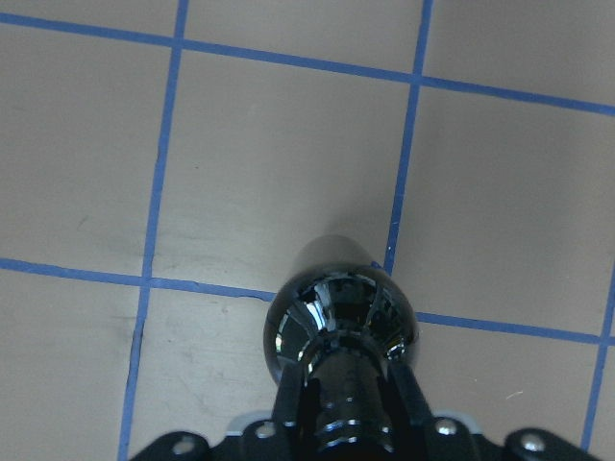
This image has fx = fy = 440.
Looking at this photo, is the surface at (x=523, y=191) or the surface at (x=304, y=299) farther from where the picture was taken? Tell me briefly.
I'd go with the surface at (x=523, y=191).
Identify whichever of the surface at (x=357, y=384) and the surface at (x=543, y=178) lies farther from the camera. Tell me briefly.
The surface at (x=543, y=178) is the more distant one.
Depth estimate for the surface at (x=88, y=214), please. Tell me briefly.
Looks like 441 millimetres.
